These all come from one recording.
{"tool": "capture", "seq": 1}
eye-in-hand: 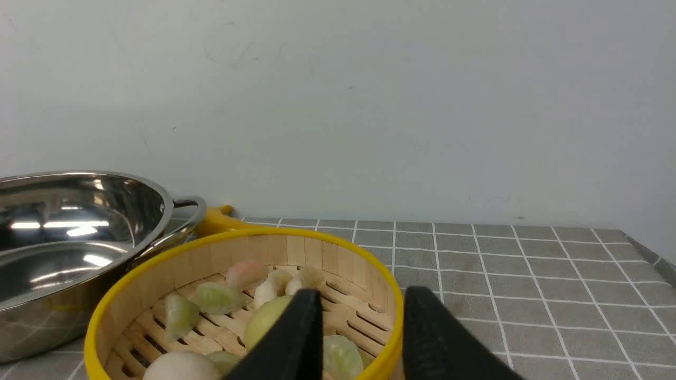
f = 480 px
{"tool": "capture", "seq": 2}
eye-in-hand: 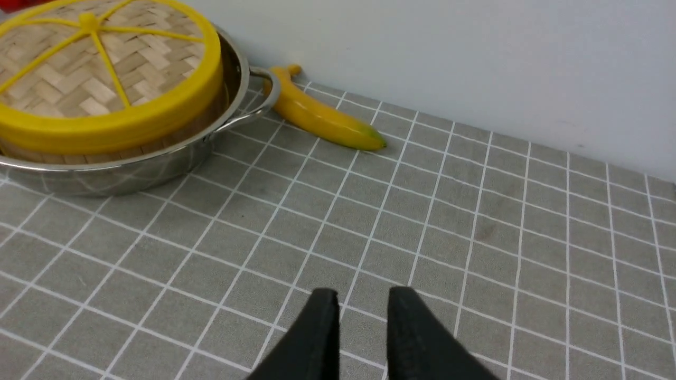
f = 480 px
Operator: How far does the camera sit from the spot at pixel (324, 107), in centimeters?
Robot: 53.7 cm
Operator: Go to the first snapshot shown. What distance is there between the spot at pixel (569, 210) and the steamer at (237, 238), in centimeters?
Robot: 39.3 cm
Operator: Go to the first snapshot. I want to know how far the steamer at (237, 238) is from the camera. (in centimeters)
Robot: 44.3 cm
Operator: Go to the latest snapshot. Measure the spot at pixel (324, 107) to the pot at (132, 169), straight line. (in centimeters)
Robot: 21.5 cm
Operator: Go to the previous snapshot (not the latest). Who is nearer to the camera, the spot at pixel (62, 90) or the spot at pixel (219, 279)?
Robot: The spot at pixel (219, 279)
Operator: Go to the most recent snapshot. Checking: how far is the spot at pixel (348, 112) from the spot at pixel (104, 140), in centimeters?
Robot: 28.4 cm
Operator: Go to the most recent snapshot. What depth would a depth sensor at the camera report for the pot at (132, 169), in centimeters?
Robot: 41.5 cm
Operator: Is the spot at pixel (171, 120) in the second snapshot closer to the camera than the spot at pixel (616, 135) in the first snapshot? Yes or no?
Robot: Yes
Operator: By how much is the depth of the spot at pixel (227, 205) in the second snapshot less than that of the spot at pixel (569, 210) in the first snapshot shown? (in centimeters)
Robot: 10.6 cm
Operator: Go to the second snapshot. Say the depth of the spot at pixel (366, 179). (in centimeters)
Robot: 51.9 cm
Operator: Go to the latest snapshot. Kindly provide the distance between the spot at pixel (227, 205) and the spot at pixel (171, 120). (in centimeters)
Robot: 9.7 cm
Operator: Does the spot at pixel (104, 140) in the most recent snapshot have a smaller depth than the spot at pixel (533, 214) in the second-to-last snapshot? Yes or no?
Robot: Yes
